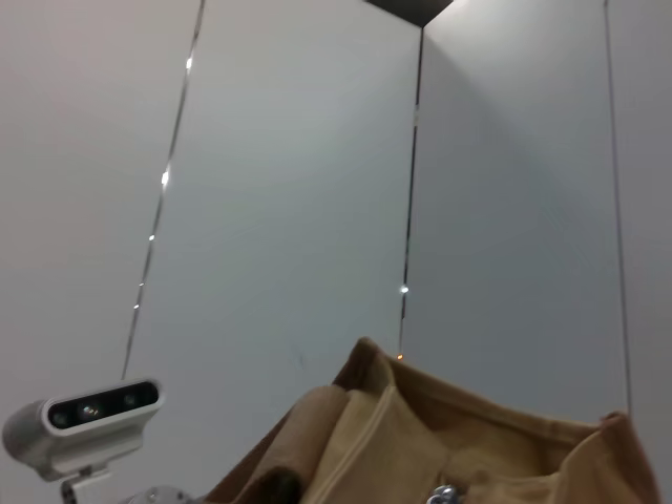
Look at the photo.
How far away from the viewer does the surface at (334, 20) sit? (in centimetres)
Approximately 104.0 cm.
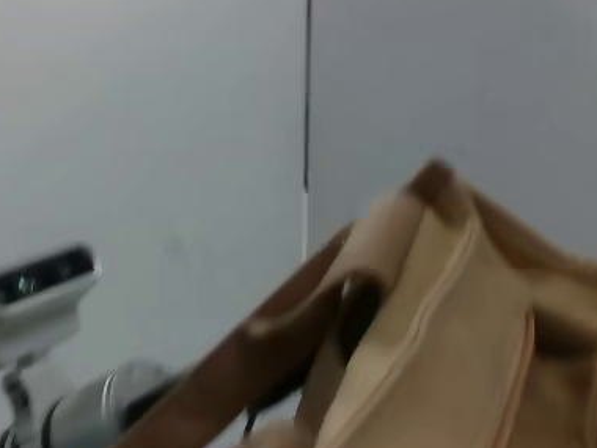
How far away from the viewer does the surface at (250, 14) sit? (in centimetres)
Approximately 104.8 cm.
